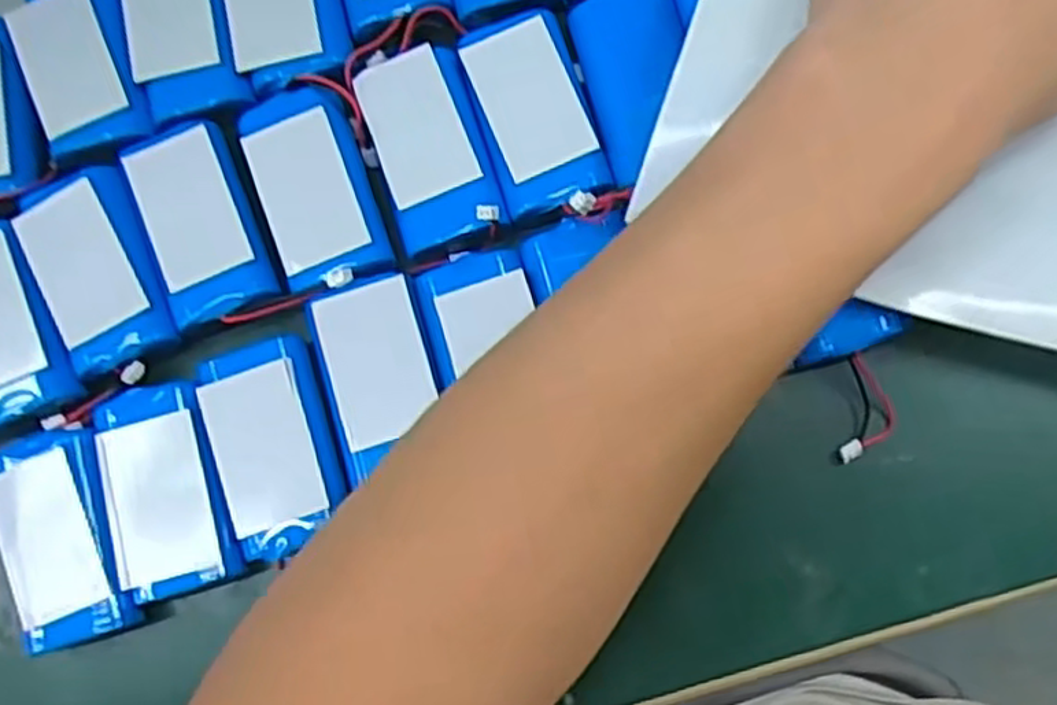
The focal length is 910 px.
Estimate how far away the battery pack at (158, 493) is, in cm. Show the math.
Opposite edges: (130, 389), (189, 592)
True span ≈ 6.8 cm
Span in the image = √((189 - 130)² + (592 - 389)²) = 211 px
Depth = focal length · true span / span in the image = 910 · 6.8 / 211 = 29.3 cm
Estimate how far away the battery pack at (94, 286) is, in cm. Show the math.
Opposite edges: (57, 181), (134, 358)
True span ≈ 6.4 cm
Span in the image = √((134 - 57)² + (358 - 181)²) = 193 px
Depth = focal length · true span / span in the image = 910 · 6.4 / 193 = 30.2 cm
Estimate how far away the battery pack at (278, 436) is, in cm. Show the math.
Opposite edges: (239, 348), (295, 553)
True span ≈ 6.8 cm
Span in the image = √((295 - 239)² + (553 - 348)²) = 213 px
Depth = focal length · true span / span in the image = 910 · 6.8 / 213 = 29.1 cm
